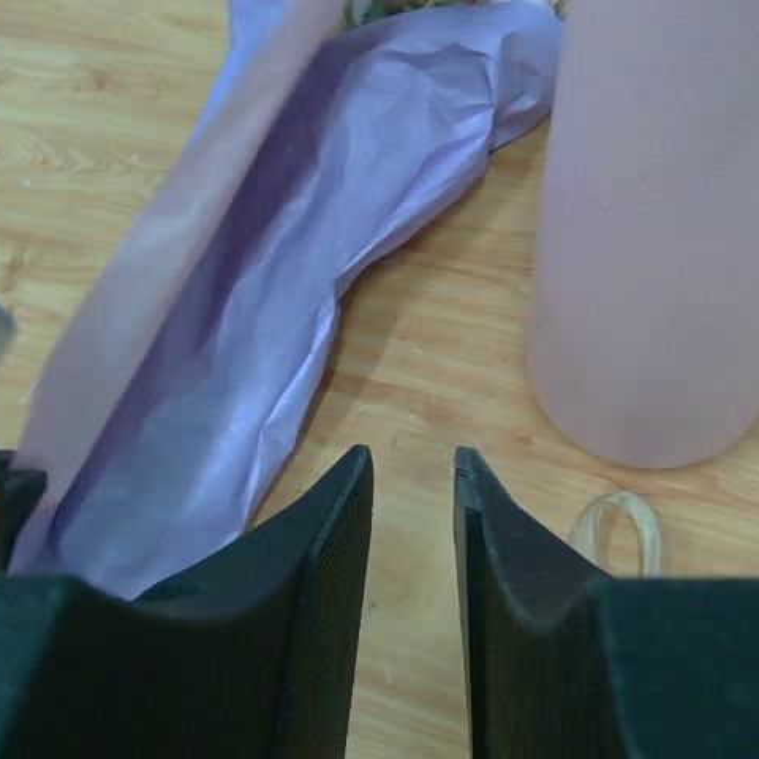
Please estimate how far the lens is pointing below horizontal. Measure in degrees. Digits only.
63
